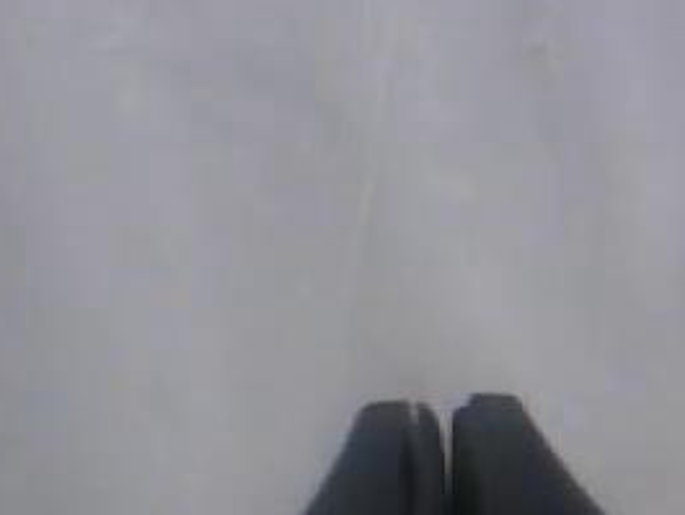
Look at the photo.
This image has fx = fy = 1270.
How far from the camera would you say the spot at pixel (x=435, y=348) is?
The distance from the camera to the spot at pixel (x=435, y=348) is 85.0 cm.
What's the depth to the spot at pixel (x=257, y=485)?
From where the picture was taken, the spot at pixel (x=257, y=485) is about 77.5 cm away.
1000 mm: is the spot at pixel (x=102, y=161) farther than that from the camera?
no
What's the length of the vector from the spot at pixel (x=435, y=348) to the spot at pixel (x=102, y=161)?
The 3D distance between the spot at pixel (x=435, y=348) and the spot at pixel (x=102, y=161) comes to 26.0 cm.
